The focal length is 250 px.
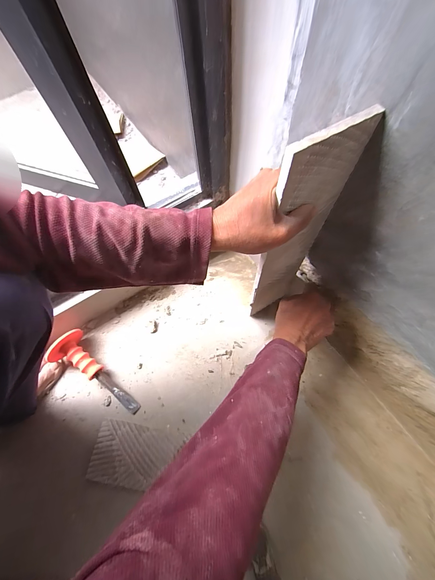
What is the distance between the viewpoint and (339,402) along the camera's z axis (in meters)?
0.465

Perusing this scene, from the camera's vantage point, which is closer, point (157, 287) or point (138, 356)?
point (138, 356)

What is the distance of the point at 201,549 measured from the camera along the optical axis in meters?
0.174

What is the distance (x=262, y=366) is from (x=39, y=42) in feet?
1.455

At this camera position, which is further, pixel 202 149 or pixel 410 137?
pixel 202 149

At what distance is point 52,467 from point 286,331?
1.567ft

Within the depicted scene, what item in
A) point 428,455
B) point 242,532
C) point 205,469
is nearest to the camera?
point 242,532

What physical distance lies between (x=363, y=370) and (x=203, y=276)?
391 millimetres

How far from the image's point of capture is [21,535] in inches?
15.77

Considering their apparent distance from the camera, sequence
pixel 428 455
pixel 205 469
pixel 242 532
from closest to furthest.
pixel 242 532
pixel 205 469
pixel 428 455

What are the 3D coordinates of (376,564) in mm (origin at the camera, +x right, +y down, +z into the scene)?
(234, 405, 367)

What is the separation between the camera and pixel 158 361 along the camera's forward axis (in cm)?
51.2

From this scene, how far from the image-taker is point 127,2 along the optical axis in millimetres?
507

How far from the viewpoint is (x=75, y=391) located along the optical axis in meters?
0.497

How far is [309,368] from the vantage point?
0.493 meters

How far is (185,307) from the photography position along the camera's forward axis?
56.1 centimetres

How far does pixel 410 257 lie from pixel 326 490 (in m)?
0.393

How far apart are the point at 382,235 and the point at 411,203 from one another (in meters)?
0.047

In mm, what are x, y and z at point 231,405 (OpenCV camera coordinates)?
(16, 134, 289)

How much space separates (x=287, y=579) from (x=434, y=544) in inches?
8.81

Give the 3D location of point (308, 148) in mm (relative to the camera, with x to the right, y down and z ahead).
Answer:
(71, -110, 194)

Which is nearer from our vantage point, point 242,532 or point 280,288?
point 242,532

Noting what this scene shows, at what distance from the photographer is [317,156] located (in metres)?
0.208
